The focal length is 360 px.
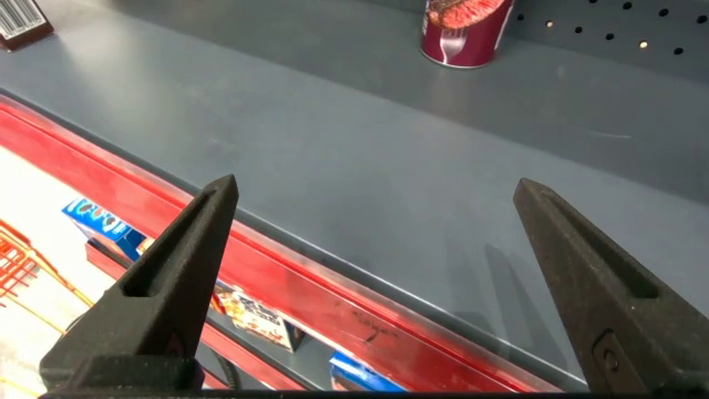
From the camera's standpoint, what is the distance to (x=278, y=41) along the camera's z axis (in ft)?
1.17

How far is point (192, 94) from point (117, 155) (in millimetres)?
77

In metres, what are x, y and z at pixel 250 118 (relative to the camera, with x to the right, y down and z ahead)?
(-0.081, -0.065, 0.285)

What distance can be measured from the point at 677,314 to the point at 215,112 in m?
0.30

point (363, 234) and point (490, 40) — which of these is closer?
point (363, 234)

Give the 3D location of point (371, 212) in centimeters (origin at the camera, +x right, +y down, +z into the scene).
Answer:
(1.2, 0.7, 22.5)

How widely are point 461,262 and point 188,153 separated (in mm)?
202

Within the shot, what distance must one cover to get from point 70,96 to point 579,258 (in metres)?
0.39

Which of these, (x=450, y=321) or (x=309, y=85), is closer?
(x=450, y=321)

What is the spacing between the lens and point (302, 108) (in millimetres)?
291

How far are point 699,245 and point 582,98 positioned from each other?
141 mm

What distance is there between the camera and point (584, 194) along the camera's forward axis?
0.23 metres

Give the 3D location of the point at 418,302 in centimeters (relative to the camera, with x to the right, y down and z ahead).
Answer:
(3.4, 5.3, 18.9)

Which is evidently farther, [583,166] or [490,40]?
[490,40]

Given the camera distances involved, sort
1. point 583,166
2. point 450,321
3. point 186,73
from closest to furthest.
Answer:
point 450,321
point 583,166
point 186,73

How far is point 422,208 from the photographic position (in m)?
0.23

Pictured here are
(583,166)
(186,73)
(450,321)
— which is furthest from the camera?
(186,73)

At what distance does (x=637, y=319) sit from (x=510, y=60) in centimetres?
31.1

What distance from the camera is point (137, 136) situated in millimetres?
275

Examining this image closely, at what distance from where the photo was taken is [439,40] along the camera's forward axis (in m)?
0.34

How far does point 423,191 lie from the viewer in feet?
0.77

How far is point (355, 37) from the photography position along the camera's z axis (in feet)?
1.17

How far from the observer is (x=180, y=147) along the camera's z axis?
26.7cm
